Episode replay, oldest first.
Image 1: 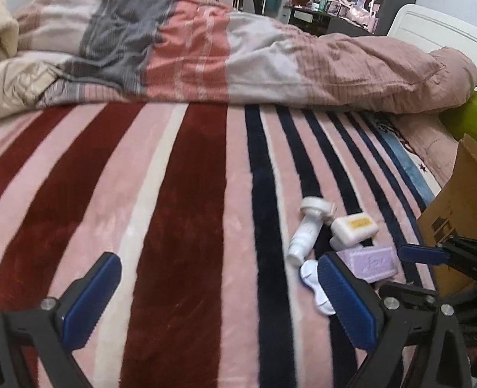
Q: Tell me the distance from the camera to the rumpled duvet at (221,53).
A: 40.3 centimeters.
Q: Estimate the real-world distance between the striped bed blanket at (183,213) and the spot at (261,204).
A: 9.2 centimeters.
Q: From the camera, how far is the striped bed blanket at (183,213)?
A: 24.0 centimeters.
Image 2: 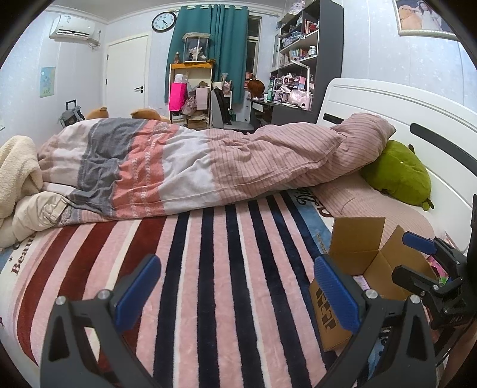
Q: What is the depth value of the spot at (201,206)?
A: 51.4 centimeters.
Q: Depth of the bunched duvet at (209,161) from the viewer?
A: 53.2 centimeters.
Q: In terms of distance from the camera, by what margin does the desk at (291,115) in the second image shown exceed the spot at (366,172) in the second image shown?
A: 71.8 centimeters.
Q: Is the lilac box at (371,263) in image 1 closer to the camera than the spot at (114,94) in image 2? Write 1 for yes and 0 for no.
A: 1
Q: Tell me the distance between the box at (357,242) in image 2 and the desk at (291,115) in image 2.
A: 132.8 centimeters.
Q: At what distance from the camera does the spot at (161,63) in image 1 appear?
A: 37.3 centimeters.
